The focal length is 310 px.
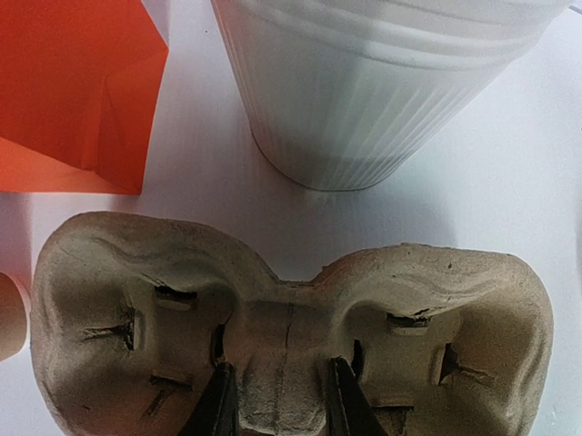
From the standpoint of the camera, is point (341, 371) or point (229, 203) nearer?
point (341, 371)

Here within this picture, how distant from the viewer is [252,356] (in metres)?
0.092

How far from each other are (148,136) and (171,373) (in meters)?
0.146

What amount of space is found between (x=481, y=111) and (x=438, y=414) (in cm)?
20.0

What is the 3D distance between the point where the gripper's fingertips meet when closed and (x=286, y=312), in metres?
0.023

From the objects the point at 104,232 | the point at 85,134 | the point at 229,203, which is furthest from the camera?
the point at 229,203

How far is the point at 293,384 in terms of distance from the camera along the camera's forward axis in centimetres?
8.8

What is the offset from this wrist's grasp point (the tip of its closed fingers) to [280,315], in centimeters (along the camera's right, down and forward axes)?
(-0.1, -2.2, 0.0)

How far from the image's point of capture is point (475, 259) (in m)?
0.097

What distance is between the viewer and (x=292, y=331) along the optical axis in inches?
3.64

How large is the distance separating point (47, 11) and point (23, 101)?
0.125 ft

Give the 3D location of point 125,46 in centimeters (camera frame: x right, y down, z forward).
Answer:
(-8.9, -9.7, 14.2)

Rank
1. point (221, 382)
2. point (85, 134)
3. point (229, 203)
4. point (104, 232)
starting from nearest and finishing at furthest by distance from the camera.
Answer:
point (221, 382), point (104, 232), point (85, 134), point (229, 203)

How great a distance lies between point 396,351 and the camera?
131 mm

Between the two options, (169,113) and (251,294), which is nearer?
(251,294)

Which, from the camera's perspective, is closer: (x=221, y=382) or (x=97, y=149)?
(x=221, y=382)

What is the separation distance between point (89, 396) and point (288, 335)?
0.320ft

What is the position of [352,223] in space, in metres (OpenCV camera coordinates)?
(0.040, 0.003, 0.182)

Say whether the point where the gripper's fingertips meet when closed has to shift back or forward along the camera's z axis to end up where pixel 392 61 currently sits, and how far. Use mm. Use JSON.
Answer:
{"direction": "back", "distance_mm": 39}

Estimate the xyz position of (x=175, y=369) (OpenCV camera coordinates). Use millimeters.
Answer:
(-52, 72, 132)

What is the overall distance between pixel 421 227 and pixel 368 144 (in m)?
0.098

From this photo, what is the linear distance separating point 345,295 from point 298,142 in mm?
60

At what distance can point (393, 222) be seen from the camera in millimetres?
181

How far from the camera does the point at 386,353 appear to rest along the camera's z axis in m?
0.131

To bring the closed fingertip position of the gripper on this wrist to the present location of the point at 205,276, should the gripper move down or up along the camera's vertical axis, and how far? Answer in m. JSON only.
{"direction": "up", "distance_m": 0.031}

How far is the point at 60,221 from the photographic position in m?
0.187

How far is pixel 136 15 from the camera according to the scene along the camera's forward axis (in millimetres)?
145
